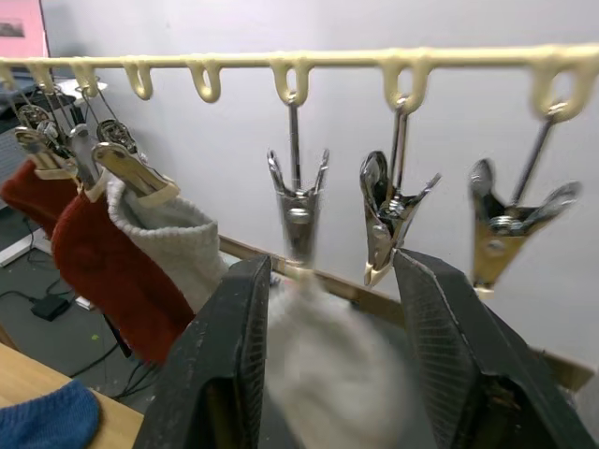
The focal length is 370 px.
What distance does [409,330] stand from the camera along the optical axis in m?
0.09

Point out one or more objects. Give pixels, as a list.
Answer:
- light grey sock (328, 383)

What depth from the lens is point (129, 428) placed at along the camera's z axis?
27.7 cm

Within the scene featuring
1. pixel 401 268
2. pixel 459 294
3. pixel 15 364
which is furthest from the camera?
pixel 15 364

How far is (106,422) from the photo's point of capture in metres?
0.28

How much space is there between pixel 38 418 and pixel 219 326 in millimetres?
303

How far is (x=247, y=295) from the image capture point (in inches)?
2.96

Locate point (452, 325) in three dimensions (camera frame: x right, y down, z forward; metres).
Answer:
(0.029, 0.019, 0.068)

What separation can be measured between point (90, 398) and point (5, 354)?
0.349ft

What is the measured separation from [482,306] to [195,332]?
55 millimetres

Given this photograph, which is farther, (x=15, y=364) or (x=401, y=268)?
(x=15, y=364)

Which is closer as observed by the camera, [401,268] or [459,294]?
[459,294]

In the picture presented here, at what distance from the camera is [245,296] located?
0.07 m

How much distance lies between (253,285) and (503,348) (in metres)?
0.05

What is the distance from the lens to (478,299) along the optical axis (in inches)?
2.81

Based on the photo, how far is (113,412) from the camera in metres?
0.29

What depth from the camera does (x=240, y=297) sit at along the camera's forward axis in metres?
0.07

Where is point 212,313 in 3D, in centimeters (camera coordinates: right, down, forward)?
(-1.7, 1.8, 7.2)
